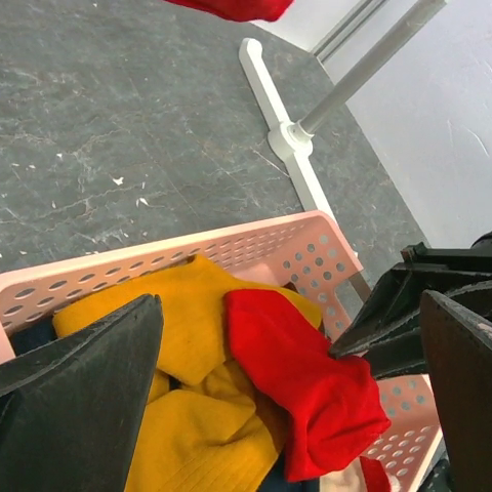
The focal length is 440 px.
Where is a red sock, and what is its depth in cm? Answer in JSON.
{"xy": [319, 386], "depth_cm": 25.9}
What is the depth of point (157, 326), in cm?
14.4
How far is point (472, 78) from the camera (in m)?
0.795
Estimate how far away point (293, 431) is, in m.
0.246
